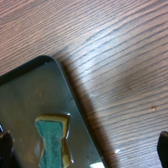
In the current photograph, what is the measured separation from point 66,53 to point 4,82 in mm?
129

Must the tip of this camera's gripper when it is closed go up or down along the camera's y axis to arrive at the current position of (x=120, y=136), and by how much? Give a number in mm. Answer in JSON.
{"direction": "down", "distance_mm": 55}

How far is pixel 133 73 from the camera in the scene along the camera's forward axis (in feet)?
0.78

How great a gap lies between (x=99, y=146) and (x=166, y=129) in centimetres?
11.5

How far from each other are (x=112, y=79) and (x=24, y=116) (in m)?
0.18

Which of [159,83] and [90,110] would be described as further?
[90,110]

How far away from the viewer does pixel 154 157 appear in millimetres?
253

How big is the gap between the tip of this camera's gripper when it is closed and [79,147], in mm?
198

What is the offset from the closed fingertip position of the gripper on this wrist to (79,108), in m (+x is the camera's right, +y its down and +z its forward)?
(-0.007, 0.006, 0.154)

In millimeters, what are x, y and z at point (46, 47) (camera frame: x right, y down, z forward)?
(-65, -64, 259)

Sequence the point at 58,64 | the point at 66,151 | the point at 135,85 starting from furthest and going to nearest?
the point at 66,151 → the point at 135,85 → the point at 58,64

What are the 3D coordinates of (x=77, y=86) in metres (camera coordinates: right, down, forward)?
(-0.011, 0.004, 0.259)

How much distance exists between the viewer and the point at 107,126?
26.0cm

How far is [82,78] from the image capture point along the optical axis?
25.5cm

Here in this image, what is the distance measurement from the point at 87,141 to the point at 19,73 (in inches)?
6.58

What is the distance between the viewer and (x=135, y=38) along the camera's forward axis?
228 mm

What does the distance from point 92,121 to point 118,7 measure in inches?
7.41

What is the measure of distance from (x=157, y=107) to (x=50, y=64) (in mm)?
189

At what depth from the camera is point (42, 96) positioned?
27.3 centimetres

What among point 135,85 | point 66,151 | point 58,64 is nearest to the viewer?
point 58,64

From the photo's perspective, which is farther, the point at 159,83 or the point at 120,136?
the point at 120,136

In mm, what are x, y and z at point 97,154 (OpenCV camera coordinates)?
(25, 126, 271)

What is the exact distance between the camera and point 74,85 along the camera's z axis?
26.0cm

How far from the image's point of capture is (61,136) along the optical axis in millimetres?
253

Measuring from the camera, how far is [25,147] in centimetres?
29.9

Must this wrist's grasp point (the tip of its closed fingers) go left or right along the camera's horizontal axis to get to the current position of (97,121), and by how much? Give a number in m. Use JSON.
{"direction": "right", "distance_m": 0.023}
